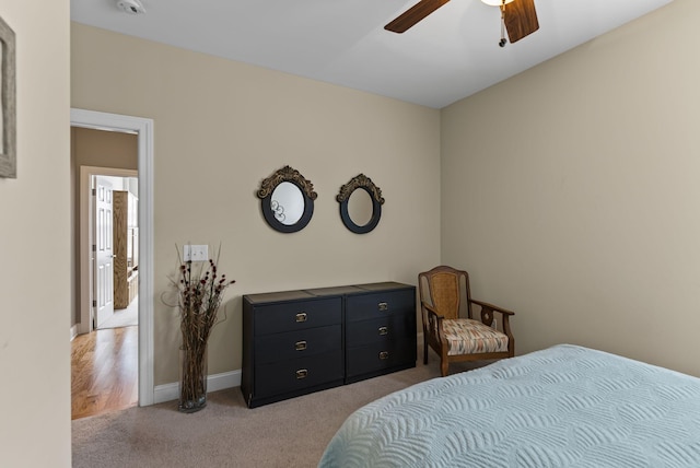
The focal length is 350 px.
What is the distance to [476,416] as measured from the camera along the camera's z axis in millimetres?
1226

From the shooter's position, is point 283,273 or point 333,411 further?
point 283,273

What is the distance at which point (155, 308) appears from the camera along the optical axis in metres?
2.65

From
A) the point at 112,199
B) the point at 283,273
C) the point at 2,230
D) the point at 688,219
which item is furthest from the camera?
the point at 112,199

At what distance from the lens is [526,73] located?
306cm

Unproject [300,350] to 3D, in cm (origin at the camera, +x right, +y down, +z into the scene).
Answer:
(-39, 91, 277)

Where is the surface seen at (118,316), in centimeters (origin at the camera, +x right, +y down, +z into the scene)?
(-350, 125, 534)

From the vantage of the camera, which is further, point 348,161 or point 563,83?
point 348,161

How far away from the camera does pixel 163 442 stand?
2.16 metres

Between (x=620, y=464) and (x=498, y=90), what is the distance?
123 inches

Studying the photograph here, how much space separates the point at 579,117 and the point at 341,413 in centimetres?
282

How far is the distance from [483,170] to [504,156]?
25 centimetres

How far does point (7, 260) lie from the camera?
2.34ft

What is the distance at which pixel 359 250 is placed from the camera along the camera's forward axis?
11.6ft

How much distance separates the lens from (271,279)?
308 cm

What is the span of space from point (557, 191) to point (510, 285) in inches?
36.4

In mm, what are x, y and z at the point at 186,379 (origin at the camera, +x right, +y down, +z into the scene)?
(-1169, 1044, 2523)

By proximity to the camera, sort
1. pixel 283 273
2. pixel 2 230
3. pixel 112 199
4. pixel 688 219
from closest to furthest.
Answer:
pixel 2 230
pixel 688 219
pixel 283 273
pixel 112 199

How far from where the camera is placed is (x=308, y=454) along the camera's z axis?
2055mm

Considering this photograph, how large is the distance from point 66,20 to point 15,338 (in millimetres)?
882

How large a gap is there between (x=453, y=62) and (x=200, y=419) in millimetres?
3322

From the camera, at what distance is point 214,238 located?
9.33 feet

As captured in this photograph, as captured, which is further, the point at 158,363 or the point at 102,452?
the point at 158,363
